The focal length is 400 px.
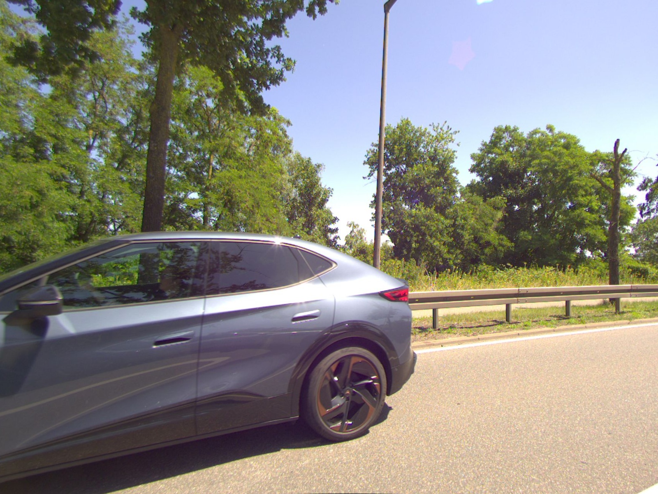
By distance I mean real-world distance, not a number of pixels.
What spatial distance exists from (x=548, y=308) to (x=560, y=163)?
19.9 meters

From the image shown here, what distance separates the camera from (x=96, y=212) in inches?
675

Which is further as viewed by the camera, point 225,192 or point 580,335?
point 225,192

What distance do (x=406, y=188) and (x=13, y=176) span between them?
18.7 m

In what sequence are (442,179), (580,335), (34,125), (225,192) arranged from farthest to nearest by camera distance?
1. (442,179)
2. (225,192)
3. (34,125)
4. (580,335)

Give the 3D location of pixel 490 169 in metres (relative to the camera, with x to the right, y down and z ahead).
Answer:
(12.54, -5.80, 30.97)

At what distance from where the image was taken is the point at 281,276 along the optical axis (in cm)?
354

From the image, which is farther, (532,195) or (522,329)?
(532,195)

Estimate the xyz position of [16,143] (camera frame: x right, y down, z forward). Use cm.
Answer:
(-1158, -368, 1572)

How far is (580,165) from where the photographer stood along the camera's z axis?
83.9ft

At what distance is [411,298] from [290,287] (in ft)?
3.55

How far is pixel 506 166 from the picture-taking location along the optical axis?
2935cm

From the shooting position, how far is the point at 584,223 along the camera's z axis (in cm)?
2589

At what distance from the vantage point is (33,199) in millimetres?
13265

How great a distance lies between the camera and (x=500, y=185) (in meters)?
29.5

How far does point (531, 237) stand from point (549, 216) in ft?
14.2

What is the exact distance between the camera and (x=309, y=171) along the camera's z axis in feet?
85.2

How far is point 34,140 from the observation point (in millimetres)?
14956

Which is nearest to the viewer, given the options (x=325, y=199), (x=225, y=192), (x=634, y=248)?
(x=225, y=192)

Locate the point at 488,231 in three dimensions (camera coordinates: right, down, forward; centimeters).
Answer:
(992, -89, 2463)

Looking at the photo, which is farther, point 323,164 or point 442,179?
point 323,164

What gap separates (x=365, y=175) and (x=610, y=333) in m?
21.4

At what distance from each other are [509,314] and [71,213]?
52.7 ft
